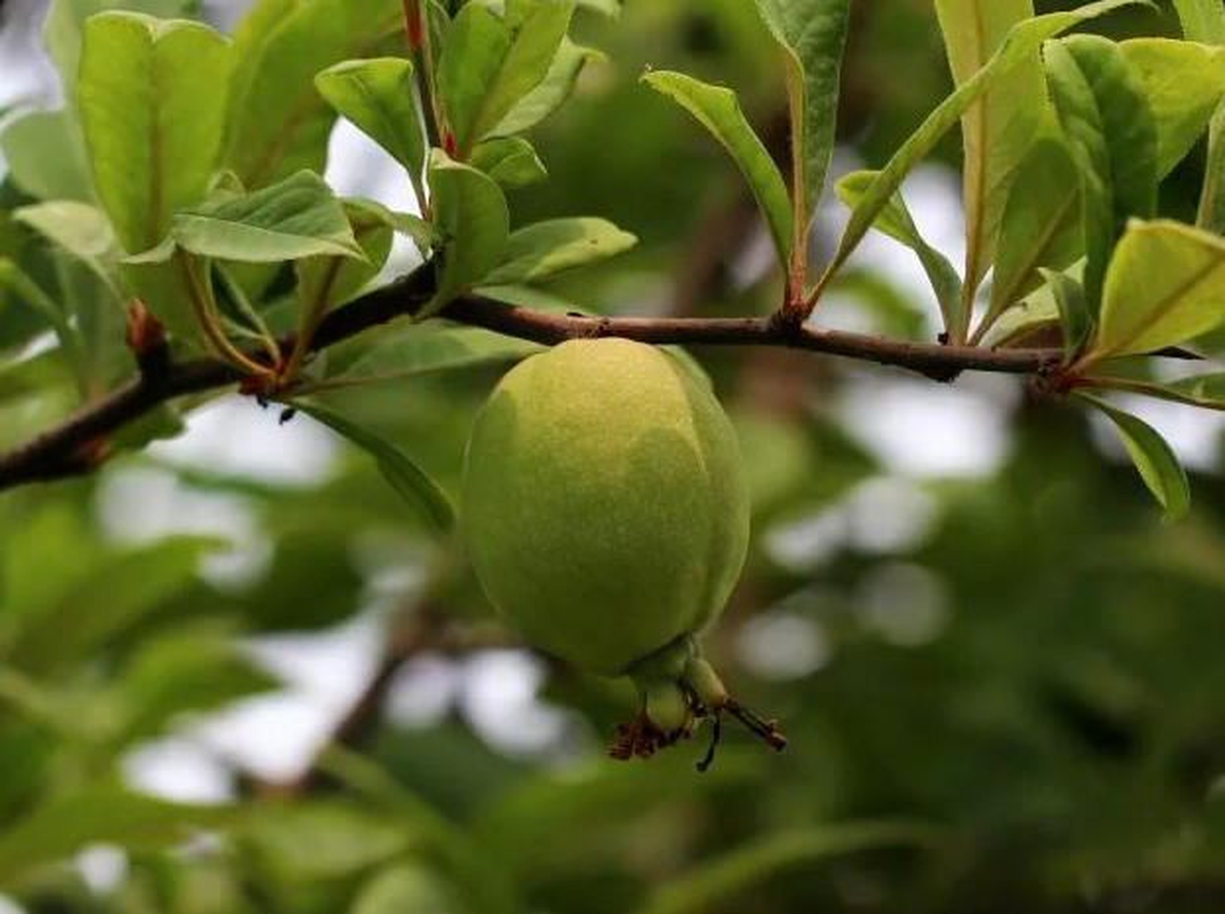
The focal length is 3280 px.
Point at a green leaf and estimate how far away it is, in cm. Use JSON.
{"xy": [1104, 142], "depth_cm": 47.3}
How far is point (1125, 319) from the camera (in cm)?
47.0
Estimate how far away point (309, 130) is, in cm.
58.4
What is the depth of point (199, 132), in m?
0.530
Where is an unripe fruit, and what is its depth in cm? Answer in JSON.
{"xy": [612, 525], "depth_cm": 47.4}
